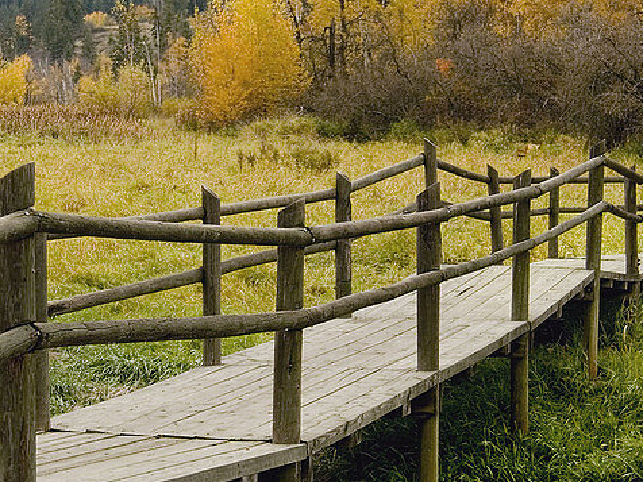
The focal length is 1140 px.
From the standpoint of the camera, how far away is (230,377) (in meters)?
6.28

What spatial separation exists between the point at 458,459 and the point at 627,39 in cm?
2334

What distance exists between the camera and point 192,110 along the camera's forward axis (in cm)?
4119

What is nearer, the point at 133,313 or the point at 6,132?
the point at 133,313

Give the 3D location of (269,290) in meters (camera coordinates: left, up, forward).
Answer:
(0.53, -0.51, 11.57)

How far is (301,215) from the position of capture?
5.19 metres

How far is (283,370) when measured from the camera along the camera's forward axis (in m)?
4.59

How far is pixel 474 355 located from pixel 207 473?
283 cm

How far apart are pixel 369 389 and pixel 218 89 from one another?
3426 centimetres

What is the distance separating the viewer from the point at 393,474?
248 inches

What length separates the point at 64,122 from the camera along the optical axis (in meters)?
32.3

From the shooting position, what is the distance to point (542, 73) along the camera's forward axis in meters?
30.6

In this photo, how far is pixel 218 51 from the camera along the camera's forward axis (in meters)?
39.7

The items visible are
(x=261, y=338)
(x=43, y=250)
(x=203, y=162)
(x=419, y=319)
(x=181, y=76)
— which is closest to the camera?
(x=43, y=250)

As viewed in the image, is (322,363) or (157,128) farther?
(157,128)

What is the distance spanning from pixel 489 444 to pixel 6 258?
170 inches

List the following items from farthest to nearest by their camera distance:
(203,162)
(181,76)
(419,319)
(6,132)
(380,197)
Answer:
1. (181,76)
2. (6,132)
3. (203,162)
4. (380,197)
5. (419,319)

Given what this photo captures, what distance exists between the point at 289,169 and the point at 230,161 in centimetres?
131

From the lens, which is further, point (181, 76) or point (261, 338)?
point (181, 76)

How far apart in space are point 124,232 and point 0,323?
717mm

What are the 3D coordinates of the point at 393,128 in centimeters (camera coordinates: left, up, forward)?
(-192, 296, 3080)

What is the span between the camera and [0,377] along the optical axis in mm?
3234

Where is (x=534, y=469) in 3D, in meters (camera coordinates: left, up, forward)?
(-1.27, -1.36, 6.76)
